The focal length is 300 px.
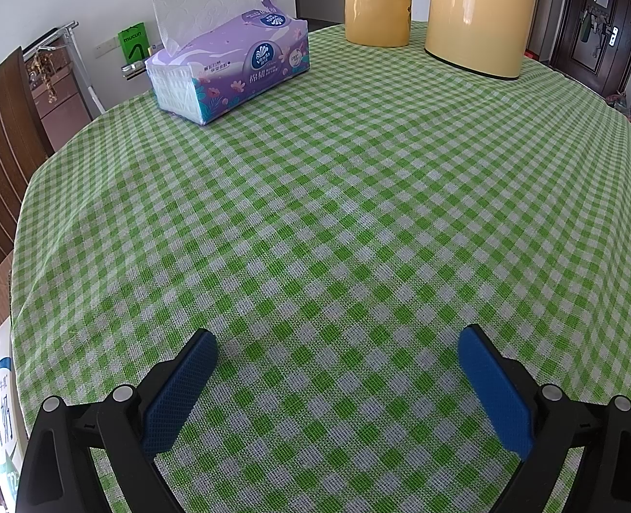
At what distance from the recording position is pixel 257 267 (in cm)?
13.3

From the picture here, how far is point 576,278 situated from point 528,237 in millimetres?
38

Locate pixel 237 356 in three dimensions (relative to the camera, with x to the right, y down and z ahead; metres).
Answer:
(-0.031, 0.039, 0.111)

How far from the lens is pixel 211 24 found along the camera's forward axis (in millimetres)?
176

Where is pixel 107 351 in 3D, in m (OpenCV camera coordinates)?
(-0.099, 0.045, 0.111)

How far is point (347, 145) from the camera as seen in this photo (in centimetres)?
18.0

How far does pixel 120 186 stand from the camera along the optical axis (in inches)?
6.96

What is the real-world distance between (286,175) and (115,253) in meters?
0.111

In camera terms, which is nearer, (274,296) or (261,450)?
(261,450)

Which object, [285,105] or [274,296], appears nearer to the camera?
[274,296]

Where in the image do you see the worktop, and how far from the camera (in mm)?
(363, 192), 155 mm

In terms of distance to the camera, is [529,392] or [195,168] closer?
[529,392]

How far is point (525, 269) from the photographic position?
12.1 cm

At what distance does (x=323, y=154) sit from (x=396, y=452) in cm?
16.1

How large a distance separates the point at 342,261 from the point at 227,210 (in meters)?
0.069

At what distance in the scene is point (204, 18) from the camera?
17.0 cm

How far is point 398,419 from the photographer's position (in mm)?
93

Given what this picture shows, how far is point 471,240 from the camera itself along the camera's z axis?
0.134m
